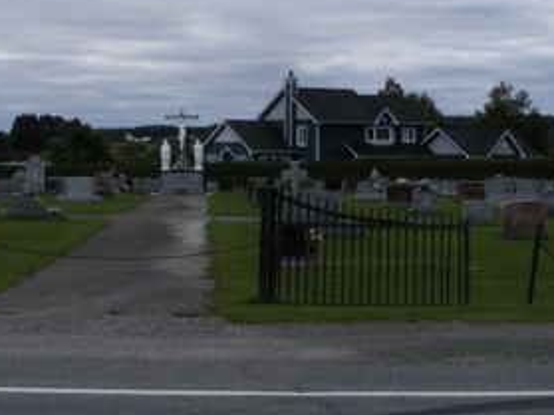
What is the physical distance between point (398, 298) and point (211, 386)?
7892 millimetres

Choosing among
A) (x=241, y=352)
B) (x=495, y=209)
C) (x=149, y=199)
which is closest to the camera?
(x=241, y=352)

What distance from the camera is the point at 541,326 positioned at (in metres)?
12.4

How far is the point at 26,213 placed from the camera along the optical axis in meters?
34.2

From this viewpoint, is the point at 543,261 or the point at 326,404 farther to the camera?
the point at 543,261

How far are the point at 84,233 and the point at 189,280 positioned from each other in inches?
443

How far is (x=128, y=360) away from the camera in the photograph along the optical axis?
9.54 metres

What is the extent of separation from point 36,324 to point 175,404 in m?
4.60

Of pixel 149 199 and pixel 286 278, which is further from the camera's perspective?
pixel 149 199

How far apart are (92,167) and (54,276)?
5250cm

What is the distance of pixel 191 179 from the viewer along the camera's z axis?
58.6 metres

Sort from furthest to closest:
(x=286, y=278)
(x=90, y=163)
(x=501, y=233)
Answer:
1. (x=90, y=163)
2. (x=501, y=233)
3. (x=286, y=278)

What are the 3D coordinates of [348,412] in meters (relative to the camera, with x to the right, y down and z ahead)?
(0.46, 1.34, 7.65)

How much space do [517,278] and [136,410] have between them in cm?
1291

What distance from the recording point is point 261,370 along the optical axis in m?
9.23

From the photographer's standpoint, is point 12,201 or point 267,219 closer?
point 267,219

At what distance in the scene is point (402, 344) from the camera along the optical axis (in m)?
10.9

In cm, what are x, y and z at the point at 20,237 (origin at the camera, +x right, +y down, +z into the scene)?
(-614, 73, 2690)

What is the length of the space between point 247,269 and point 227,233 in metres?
9.00

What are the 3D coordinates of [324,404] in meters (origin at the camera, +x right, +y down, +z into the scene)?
(0.31, 1.33, 7.90)

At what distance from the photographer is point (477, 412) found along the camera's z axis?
7757 millimetres

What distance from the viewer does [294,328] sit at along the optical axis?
12.0 m

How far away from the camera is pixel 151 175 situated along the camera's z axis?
2743 inches
